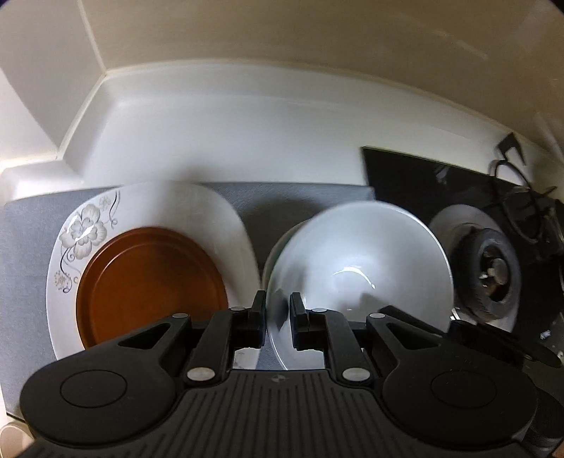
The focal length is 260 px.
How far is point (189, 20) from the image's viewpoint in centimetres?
21.6

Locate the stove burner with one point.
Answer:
[494, 271]

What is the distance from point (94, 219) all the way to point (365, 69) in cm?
37.0

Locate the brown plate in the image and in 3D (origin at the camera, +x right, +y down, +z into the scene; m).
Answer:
[152,285], at (-0.116, 0.044, 0.217)

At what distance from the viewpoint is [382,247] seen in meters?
0.17

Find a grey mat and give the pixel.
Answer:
(28,247)

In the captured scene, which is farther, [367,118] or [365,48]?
[367,118]

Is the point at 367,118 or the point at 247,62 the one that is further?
the point at 367,118

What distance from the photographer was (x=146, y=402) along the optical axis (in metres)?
0.04

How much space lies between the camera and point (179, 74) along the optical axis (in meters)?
0.28

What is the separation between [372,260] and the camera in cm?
17.6

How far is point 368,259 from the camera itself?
0.18 metres

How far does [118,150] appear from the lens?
0.28m

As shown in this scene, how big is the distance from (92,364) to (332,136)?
334mm

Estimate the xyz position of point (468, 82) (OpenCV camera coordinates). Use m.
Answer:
(0.281, -0.232, 0.269)

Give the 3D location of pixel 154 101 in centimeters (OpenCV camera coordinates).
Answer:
(-18.0, -19.4, 31.0)

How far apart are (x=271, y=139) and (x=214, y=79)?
120 mm

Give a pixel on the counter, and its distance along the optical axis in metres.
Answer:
(212, 148), 0.293 metres

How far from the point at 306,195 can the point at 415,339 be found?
0.705ft

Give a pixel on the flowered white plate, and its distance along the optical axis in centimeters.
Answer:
(85, 229), 21.0 centimeters

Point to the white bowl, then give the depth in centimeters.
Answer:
(363, 271), 18.0 centimeters

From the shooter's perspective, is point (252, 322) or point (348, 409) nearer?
point (348, 409)

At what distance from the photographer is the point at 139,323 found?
0.20 m
